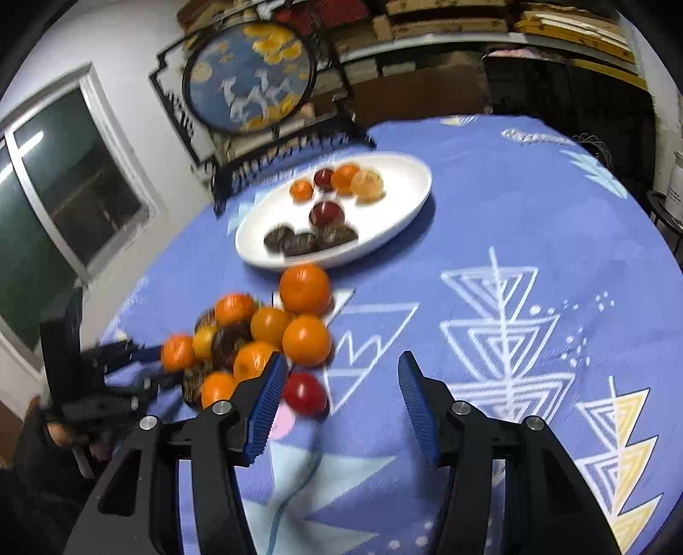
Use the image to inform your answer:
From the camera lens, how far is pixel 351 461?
0.13m

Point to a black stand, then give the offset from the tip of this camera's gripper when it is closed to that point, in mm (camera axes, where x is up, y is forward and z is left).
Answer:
(252,81), offset (500, 288, 203)

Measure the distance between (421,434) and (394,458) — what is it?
59 mm

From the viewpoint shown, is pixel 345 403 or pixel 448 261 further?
pixel 448 261

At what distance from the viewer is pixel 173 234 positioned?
1.24 meters

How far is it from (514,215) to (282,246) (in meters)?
0.25

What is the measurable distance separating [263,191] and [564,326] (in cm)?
57.0

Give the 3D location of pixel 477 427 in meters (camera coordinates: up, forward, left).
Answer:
(-0.042, 0.065, -0.041)

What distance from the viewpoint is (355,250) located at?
225 mm

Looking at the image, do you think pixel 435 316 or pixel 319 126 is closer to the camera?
pixel 435 316

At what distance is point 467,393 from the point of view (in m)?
0.14

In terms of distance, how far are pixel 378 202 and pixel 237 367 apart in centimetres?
25.2

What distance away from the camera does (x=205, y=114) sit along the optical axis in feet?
1.43

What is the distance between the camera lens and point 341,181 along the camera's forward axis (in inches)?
13.11

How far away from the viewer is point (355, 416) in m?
0.15

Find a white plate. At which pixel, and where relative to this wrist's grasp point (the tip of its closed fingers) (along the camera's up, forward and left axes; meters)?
(396, 222), offset (0.096, 0.093, -0.045)

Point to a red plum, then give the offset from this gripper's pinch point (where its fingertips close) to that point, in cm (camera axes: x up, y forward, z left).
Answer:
(305, 392), offset (-2.7, 2.5, 2.5)

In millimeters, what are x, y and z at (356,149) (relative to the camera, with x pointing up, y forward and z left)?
(331, 550, -30)

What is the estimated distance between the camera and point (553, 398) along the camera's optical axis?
0.355 ft

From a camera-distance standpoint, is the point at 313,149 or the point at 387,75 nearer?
the point at 313,149
